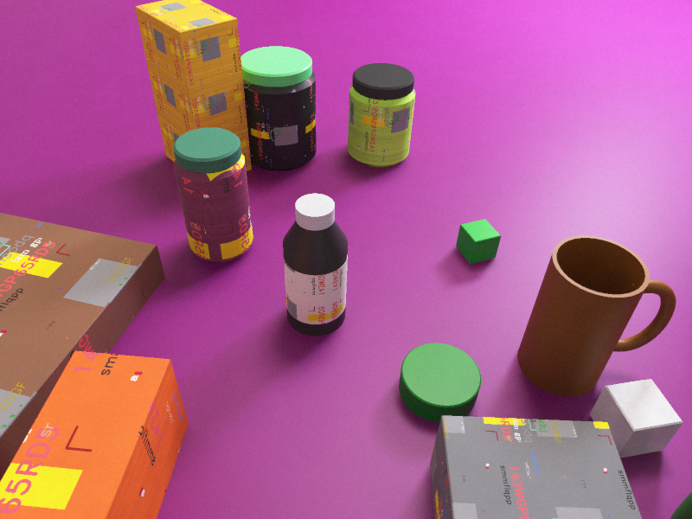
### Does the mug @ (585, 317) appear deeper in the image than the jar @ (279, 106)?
no

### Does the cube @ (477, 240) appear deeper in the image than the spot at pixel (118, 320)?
yes

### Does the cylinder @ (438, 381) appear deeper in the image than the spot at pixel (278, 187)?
no

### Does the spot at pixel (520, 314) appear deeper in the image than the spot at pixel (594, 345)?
yes

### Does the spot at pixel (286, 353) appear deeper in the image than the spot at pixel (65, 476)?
yes

